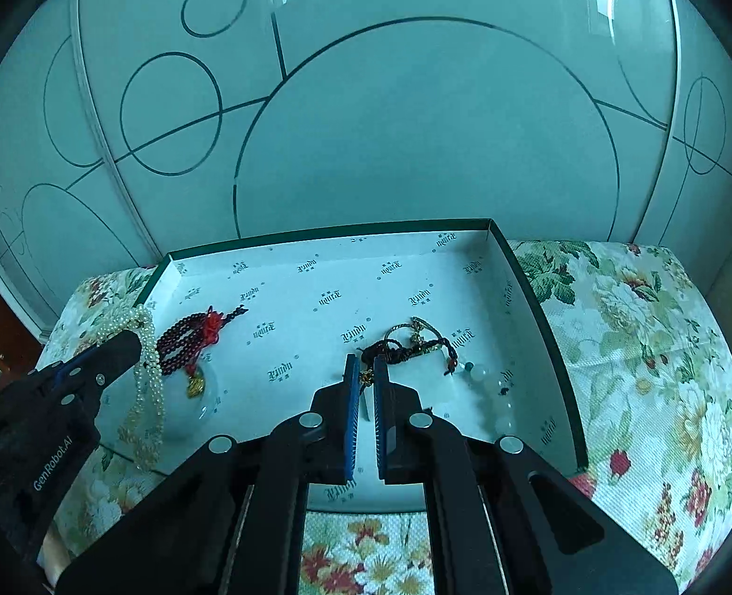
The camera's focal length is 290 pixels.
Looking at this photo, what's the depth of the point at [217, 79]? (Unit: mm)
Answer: Close to 191 millimetres.
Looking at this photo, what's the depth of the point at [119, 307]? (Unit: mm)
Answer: Close to 268 millimetres.
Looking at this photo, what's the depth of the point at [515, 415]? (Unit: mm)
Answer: Close to 151 millimetres.
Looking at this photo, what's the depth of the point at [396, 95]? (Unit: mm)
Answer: Close to 211 millimetres.
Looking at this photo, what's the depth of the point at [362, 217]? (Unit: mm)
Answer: Close to 309 millimetres.
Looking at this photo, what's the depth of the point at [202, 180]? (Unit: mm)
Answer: Close to 274 millimetres.
